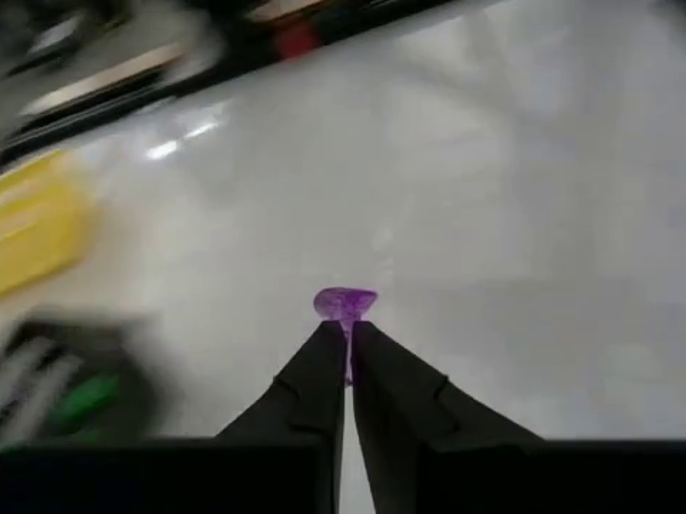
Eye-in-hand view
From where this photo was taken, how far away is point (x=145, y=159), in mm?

Measured from the camera, point (x=145, y=159) is 460mm away.

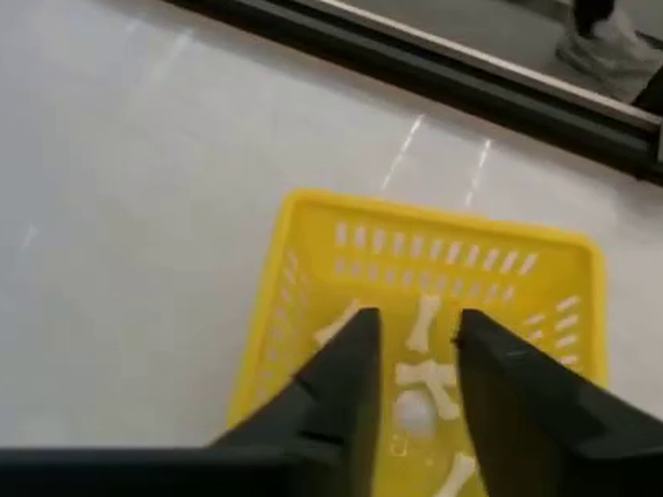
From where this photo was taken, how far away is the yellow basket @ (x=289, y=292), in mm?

Measured from the camera, the yellow basket @ (x=289, y=292) is 194mm away.

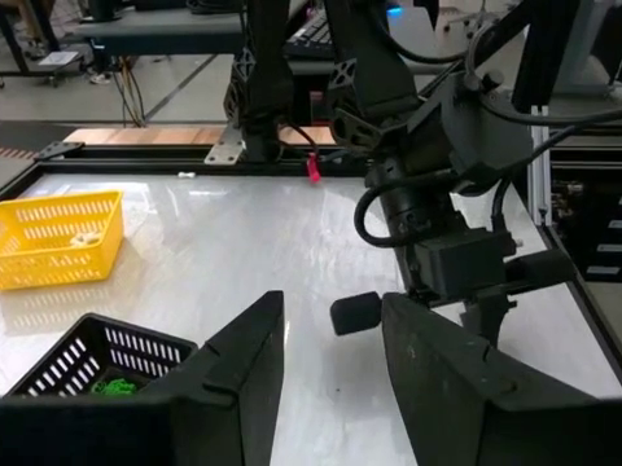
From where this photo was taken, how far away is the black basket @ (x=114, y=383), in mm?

Measured from the camera, the black basket @ (x=114, y=383) is 340mm away.

